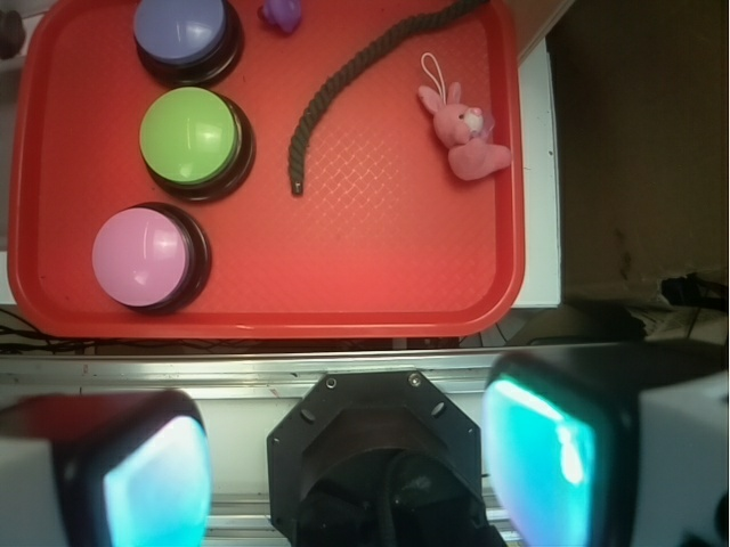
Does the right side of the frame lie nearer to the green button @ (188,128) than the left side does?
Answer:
No
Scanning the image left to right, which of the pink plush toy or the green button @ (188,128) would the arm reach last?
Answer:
The pink plush toy
